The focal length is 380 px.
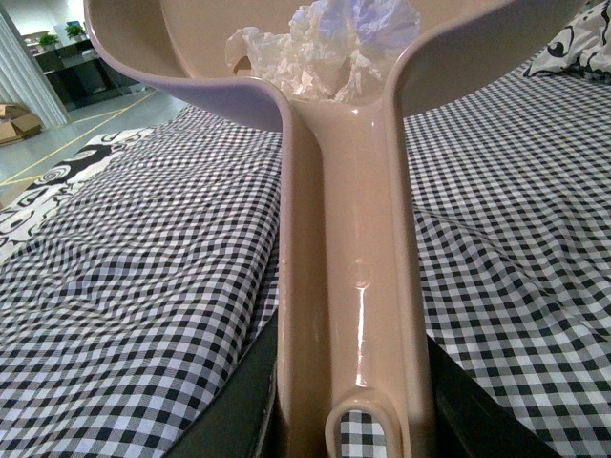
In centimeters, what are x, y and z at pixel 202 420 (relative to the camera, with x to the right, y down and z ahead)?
(-1.7, 3.1, 6.3)

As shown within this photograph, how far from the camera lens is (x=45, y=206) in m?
1.052

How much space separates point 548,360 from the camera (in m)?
0.363

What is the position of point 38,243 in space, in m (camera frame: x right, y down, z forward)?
(-0.499, 0.018, 0.707)

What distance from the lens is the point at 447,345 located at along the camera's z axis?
0.405 metres

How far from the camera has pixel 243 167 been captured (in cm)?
79.6

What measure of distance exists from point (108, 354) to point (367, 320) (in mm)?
411

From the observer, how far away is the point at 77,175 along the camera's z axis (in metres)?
1.265

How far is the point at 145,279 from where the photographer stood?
55.0cm

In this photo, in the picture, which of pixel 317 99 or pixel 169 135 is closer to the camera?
pixel 317 99

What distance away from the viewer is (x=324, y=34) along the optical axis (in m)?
0.146

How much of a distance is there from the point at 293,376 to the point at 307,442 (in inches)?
0.52

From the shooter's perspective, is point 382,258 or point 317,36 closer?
point 382,258

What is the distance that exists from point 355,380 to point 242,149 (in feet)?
2.859

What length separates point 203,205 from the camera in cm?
67.1

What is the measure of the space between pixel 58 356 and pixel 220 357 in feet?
0.653

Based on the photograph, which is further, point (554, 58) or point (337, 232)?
point (554, 58)

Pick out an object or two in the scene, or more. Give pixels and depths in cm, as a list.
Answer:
- dustpan (348, 287): 9.3 cm
